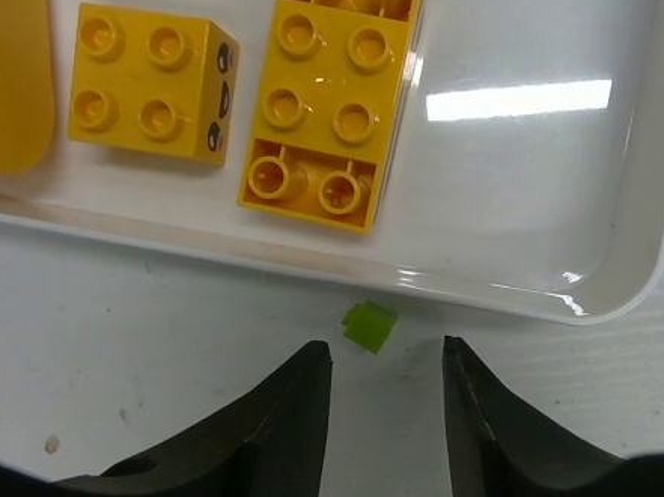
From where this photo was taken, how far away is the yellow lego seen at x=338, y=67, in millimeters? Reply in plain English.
Looks like 131 millimeters.

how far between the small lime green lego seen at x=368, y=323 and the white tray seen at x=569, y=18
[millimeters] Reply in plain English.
roughly 91 millimeters

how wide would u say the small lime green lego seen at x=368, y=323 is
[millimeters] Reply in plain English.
Somewhere near 13 millimeters.

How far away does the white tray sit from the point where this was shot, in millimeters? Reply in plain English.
The white tray sits about 146 millimeters away.

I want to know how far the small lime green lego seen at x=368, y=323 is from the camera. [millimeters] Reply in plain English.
Approximately 157 millimeters.

